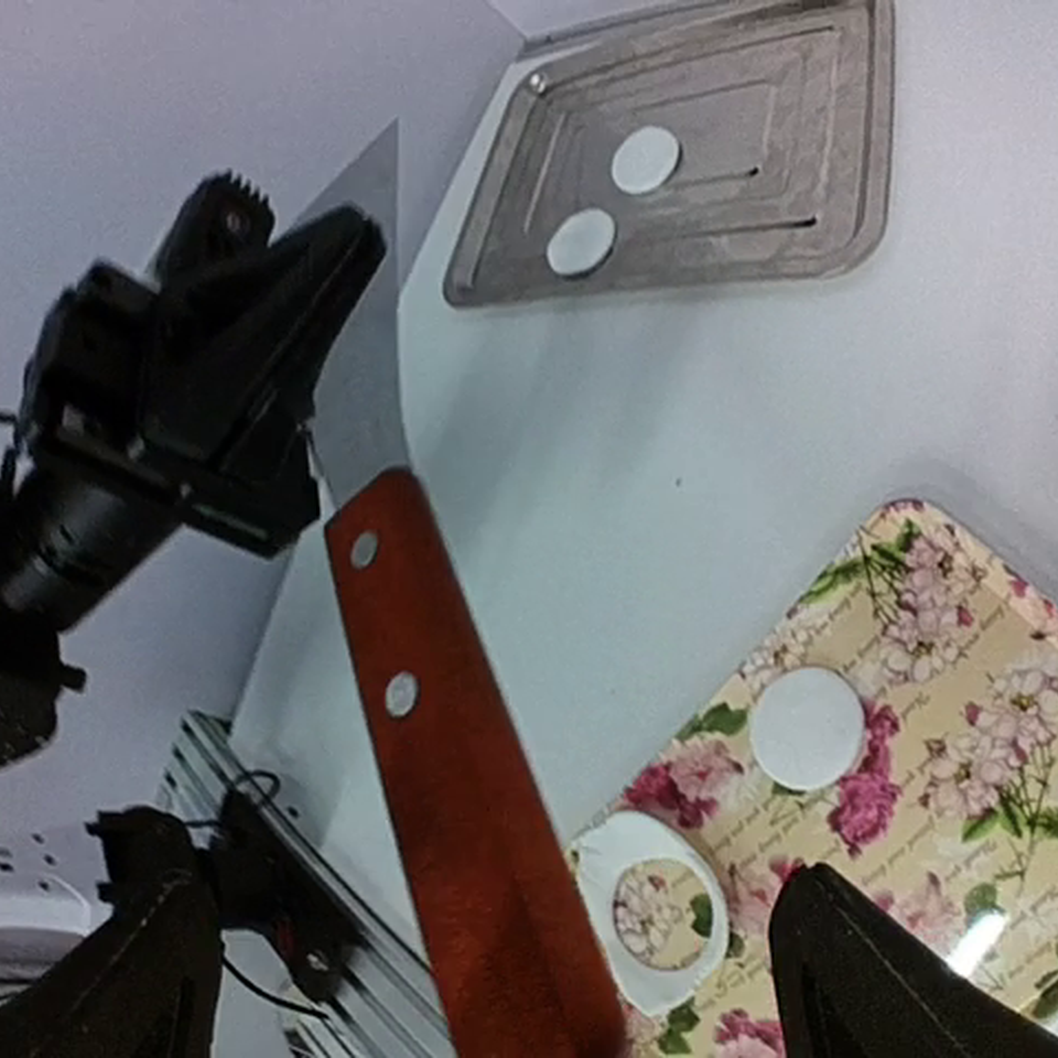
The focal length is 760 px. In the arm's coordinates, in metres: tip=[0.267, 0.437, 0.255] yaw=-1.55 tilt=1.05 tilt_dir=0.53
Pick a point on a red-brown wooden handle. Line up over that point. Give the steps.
Red-brown wooden handle: pixel (510, 942)
Going straight down, the gripper lands at: (528, 908)
Error right in the picture ≈ -0.003 m
Error up in the picture ≈ -0.006 m
Picture right, in the arm's axes = (cos(yaw), sin(yaw)) = (cos(-1.55), sin(-1.55)) = (0.021, -1.000)
Picture up, in the arm's axes = (-sin(yaw), cos(yaw)) = (1.000, 0.021)
Move = error right × picture right + error up × picture up = -0.003 × (0.021, -1.000) + (-0.006) × (1.000, 0.021) = (-0.006, 0.003) m
New position = tip + move = (0.267, 0.437) + (-0.006, 0.003) = (0.261, 0.440) m
Length of the move = √((-0.006)² + 0.003²) = 0.007 m
Lined up before the move (within 0.02 m)? 0.007 < 0.02, so yes
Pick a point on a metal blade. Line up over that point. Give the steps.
Metal blade: pixel (349, 408)
Going straight down, the gripper lands at: (528, 908)
Error right in the picture ≈ -0.059 m
Error up in the picture ≈ 0.106 m
Picture right, in the arm's axes = (cos(yaw), sin(yaw)) = (cos(-1.55), sin(-1.55)) = (0.021, -1.000)
Picture up, in the arm's axes = (-sin(yaw), cos(yaw)) = (1.000, 0.021)
Move = error right × picture right + error up × picture up = -0.059 × (0.021, -1.000) + 0.106 × (1.000, 0.021) = (0.105, 0.061) m
New position = tip + move = (0.267, 0.437) + (0.105, 0.061) = (0.372, 0.498) m
Length of the move = √(0.105² + 0.061²) = 0.121 m
Lined up before the move (within 0.02 m)? 0.121 ≥ 0.02, so no
